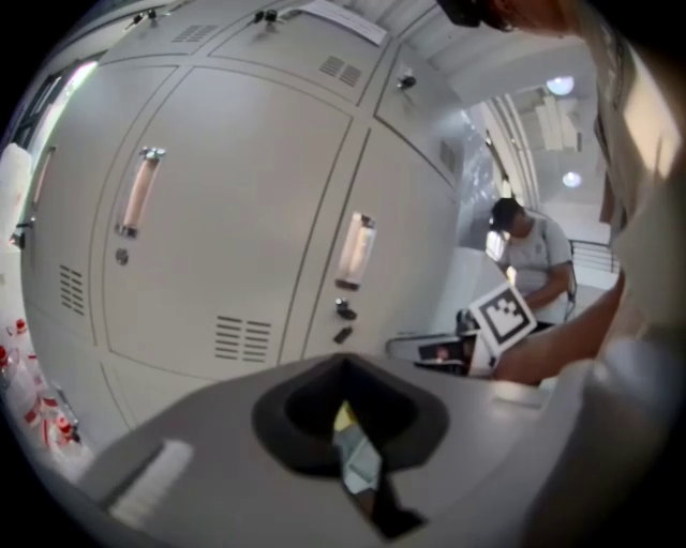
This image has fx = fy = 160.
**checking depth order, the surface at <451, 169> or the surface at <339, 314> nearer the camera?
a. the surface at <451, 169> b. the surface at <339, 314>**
b

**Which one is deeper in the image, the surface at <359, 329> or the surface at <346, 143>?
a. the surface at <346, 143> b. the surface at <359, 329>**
b

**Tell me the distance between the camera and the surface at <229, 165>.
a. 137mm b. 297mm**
a

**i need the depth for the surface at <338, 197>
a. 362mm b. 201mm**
b

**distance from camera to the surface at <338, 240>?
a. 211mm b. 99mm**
a

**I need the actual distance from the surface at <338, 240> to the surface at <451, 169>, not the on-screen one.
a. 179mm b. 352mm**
b

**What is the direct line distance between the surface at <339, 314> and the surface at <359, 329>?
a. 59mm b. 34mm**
a

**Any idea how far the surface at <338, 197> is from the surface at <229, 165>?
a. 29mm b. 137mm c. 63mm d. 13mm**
b

